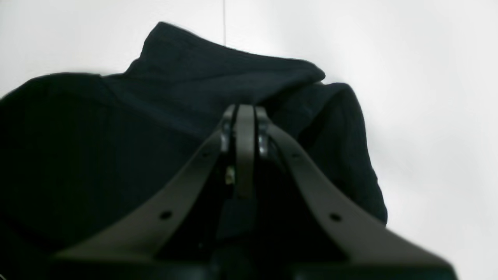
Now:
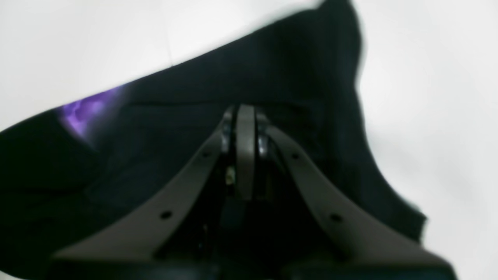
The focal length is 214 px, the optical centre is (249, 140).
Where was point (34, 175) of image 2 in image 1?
[87, 146]
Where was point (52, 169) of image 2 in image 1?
[104, 143]
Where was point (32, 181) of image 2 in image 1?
[84, 151]
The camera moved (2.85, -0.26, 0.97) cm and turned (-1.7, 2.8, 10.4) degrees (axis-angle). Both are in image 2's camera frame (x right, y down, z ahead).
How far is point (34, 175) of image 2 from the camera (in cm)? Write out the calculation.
In image 1: (87, 146)
Lens distortion: small
With the camera's turn undone = (87, 146) rotated by (1.7, -2.8, -10.4) degrees = (74, 171)
Shift in x = 74 − 34 = 40 px
Pixels from centre = 74 − 249 = -175 px
Depth = (focal length × move right − pixels from centre × move ahead) / shift = (214 × 2.85 − (-175) × 0.97) / 40 = (609.9 − (-169.75)) / 40 = 779.65 / 40 = 19.5 cm
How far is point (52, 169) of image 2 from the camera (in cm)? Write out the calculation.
In image 1: (104, 143)
Lens distortion: small
With the camera's turn undone = (104, 143) rotated by (1.7, -2.8, -10.4) degrees = (91, 165)
Shift in x = 91 − 52 = 39 px
Pixels from centre = 91 − 249 = -158 px
Depth = (focal length × move right − pixels from centre × move ahead) / shift = (214 × 2.85 − (-158) × 0.97) / 39 = (609.9 − (-153.26)) / 39 = 763.16 / 39 = 19.6 cm
